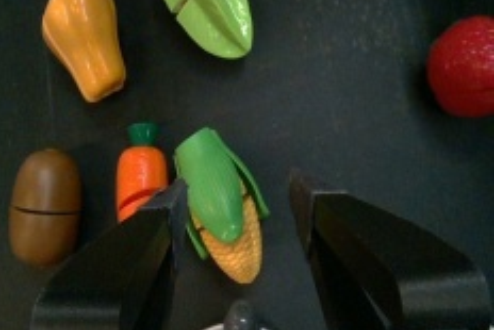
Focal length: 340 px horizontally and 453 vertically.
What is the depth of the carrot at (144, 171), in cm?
21.3
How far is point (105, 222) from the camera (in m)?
0.238
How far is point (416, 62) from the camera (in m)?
0.244
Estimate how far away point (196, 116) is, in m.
0.245
